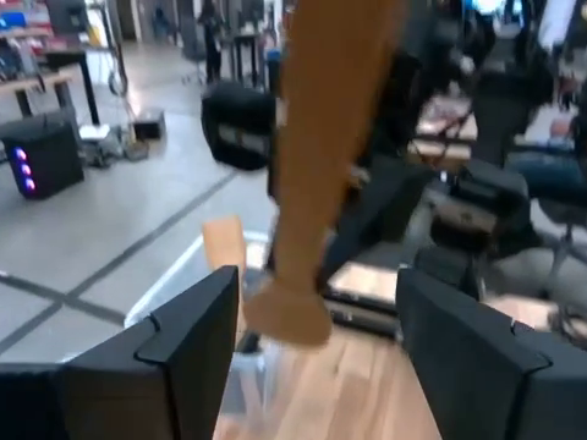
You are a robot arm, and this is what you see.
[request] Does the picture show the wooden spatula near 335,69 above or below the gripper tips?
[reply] above
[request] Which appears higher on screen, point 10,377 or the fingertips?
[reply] the fingertips
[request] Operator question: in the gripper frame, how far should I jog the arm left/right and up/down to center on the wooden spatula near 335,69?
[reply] right by 4 millimeters / up by 58 millimeters
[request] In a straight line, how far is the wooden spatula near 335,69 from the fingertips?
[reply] roughly 61 millimeters
